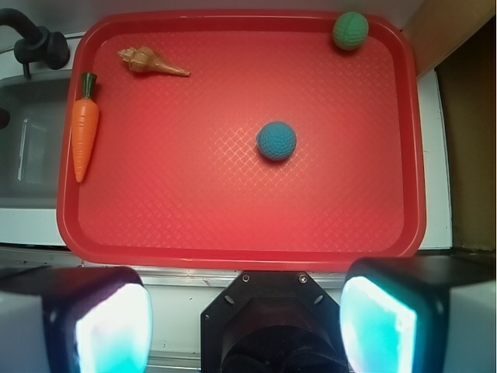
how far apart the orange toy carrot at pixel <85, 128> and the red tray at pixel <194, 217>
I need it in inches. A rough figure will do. 6 in.
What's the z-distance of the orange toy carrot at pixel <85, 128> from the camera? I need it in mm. 286 mm.
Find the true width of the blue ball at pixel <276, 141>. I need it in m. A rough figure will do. 0.04 m.
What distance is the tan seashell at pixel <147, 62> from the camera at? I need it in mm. 297 mm.
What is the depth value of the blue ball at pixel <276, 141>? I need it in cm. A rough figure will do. 26 cm.
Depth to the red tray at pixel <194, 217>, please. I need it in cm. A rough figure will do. 29 cm.
